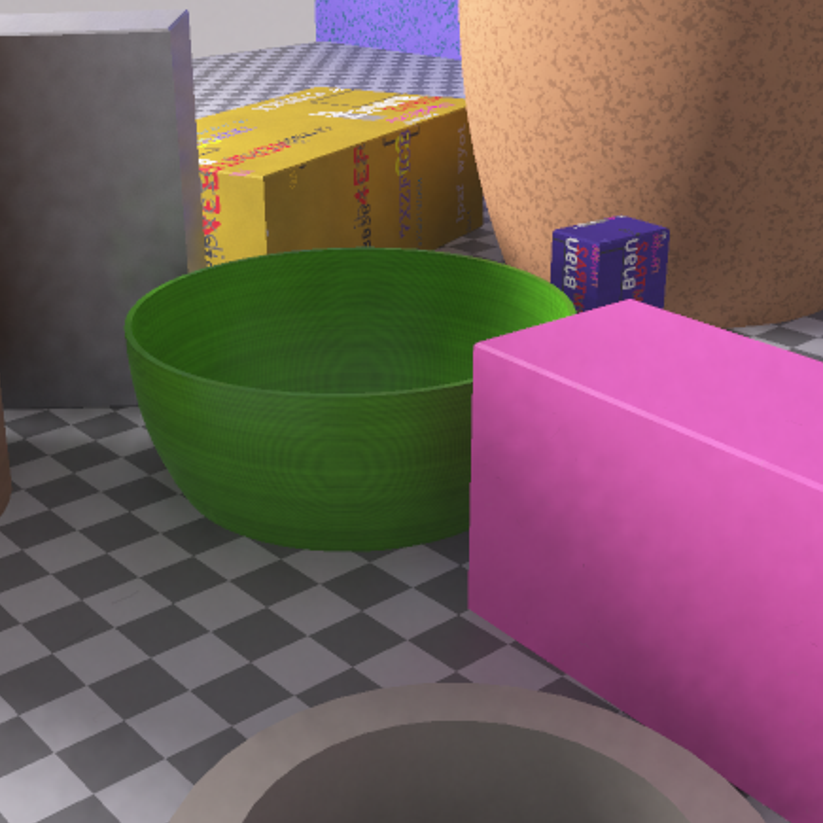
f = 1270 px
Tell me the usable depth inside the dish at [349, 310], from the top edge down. About 5 centimeters.
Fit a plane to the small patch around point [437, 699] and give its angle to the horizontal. About 0°.
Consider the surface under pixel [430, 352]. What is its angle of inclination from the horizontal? About 72°.
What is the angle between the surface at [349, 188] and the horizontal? About 90°.
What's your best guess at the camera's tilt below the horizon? About 24°.
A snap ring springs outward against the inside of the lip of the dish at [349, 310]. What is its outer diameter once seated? About 12 centimeters.
